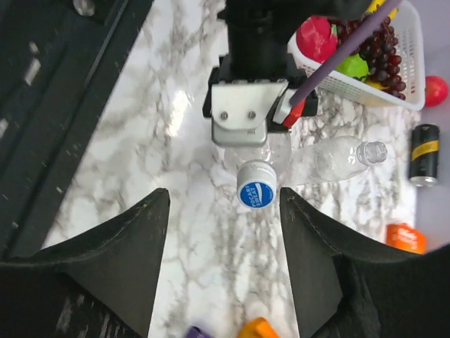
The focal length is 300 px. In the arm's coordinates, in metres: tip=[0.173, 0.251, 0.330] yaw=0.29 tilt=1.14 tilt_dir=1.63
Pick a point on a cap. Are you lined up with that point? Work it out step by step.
Cap: pixel (257, 175)
Spot straight below the gripper: (133, 212)
Error right in the image ≈ 0.053 m
Error up in the image ≈ 0.021 m
Image right, in the arm's axes = (cos(yaw), sin(yaw)) = (cos(0.29), sin(0.29)) = (0.958, 0.286)
Image up, in the arm's axes = (-sin(yaw), cos(yaw)) = (-0.286, 0.958)
Move = error right * image right + error up * image up = 0.053 * (0.958, 0.286) + 0.021 * (-0.286, 0.958) = (0.045, 0.035) m
Target = tip + move = (0.173, 0.251) + (0.045, 0.035) = (0.218, 0.286) m
Length of the move = sqrt(0.045^2 + 0.035^2) = 0.057 m
Lined up (within 0.02 m)? 0.057 >= 0.02, so no
